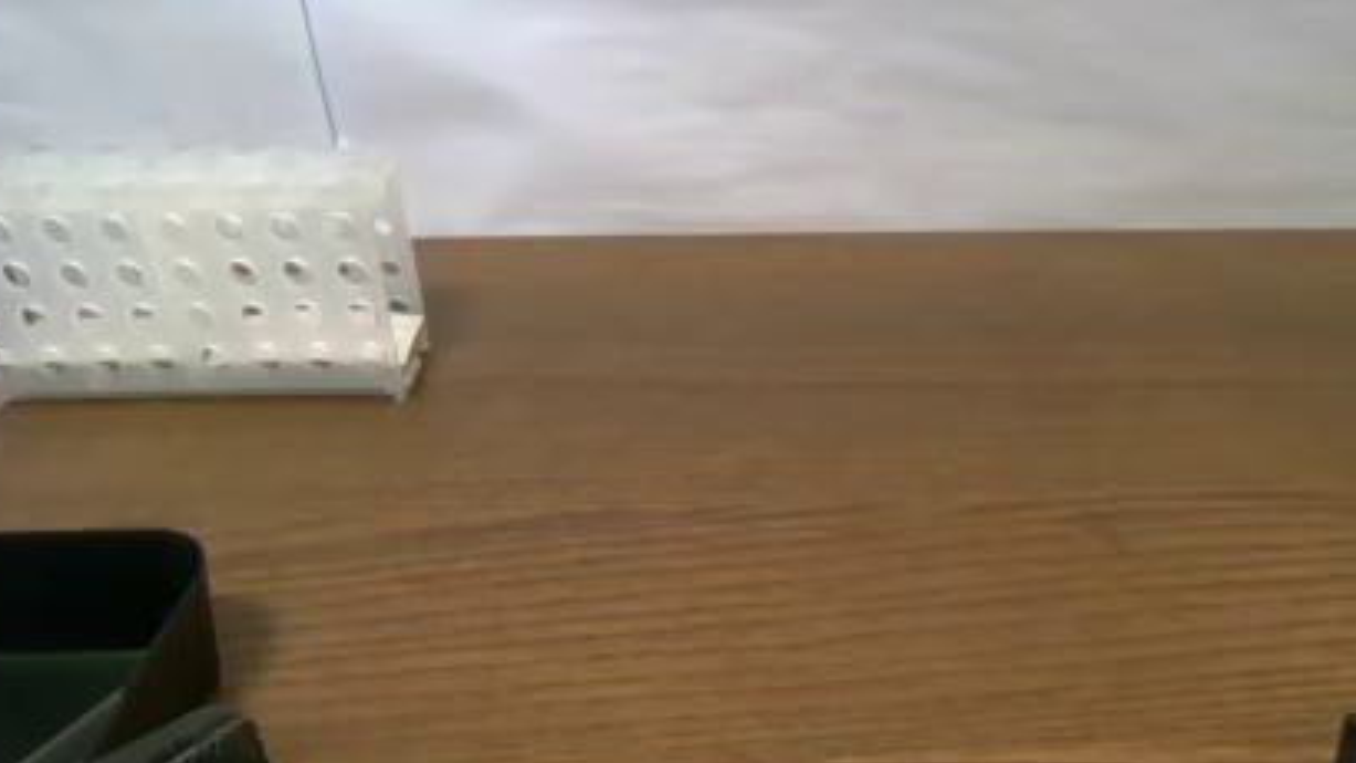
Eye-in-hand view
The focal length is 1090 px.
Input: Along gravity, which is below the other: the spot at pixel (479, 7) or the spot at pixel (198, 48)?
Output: the spot at pixel (198, 48)
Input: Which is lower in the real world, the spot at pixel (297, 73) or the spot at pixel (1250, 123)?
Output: the spot at pixel (1250, 123)
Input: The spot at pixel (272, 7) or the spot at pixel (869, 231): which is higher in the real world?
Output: the spot at pixel (272, 7)
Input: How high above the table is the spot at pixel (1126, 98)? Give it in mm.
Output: around 78 millimetres
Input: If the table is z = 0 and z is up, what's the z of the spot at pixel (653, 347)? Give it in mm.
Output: around 0 millimetres
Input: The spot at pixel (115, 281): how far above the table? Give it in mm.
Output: around 56 millimetres
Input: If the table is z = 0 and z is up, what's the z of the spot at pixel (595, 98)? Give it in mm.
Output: around 77 millimetres
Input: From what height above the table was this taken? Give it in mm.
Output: around 250 millimetres
